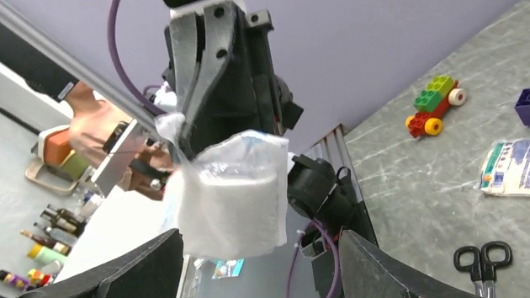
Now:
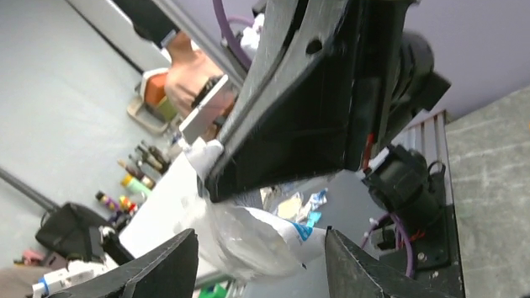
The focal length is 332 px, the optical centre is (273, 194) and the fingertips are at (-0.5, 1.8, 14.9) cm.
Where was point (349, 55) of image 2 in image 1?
[243, 61]
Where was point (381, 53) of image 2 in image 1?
[261, 62]
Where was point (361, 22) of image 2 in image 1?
[244, 40]
